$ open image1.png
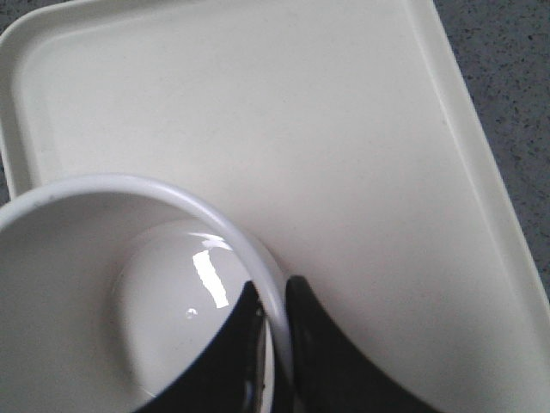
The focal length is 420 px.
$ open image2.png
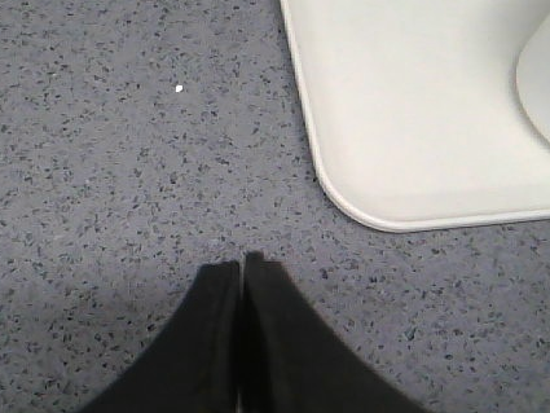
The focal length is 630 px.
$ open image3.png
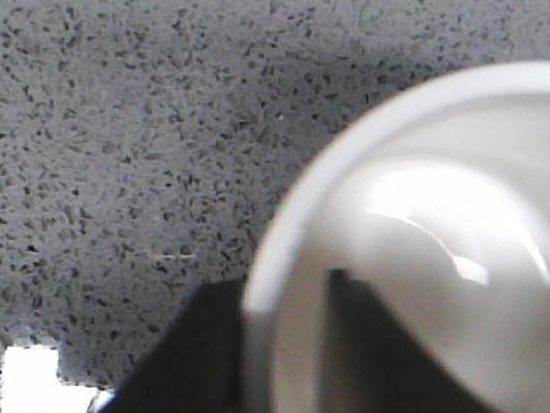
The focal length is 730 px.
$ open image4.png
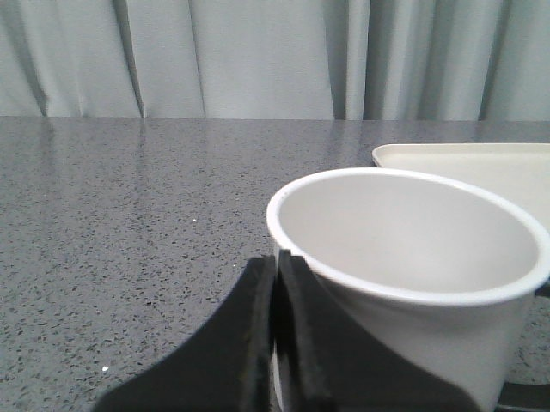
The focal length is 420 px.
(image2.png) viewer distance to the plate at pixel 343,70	308 millimeters.
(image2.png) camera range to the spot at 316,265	267 millimeters.
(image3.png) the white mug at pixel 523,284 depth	174 millimeters.
